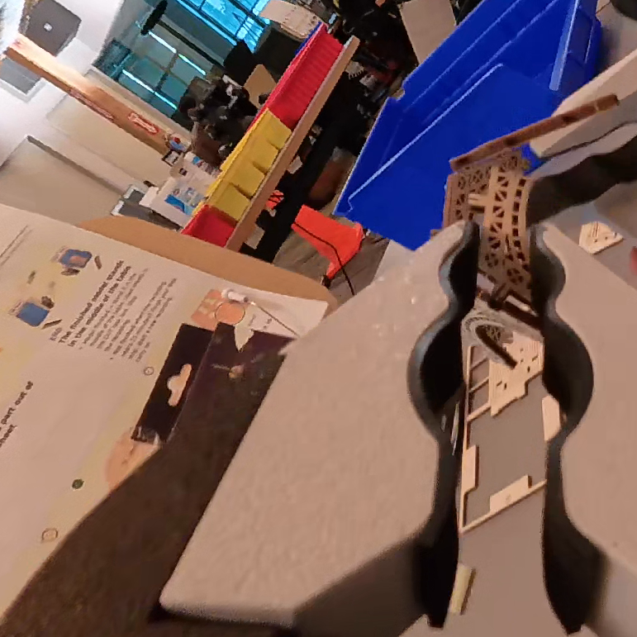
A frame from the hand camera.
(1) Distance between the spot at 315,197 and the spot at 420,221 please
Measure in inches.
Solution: approx 138 inches
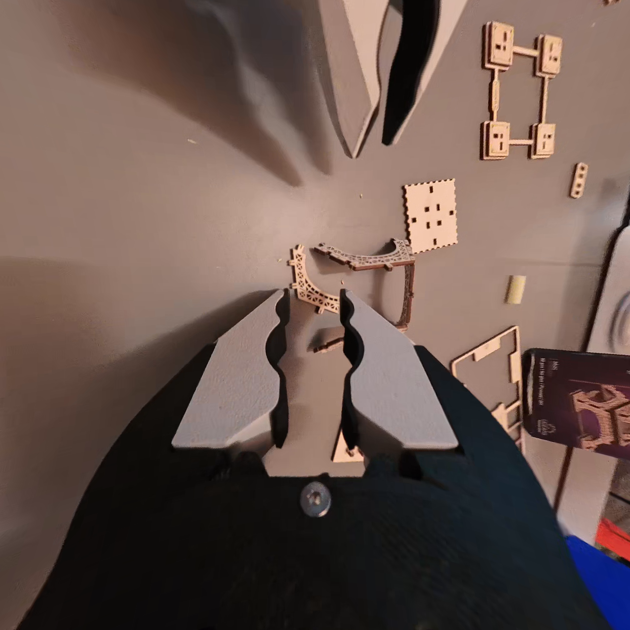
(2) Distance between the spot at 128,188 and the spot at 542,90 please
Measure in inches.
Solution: approx 12 inches
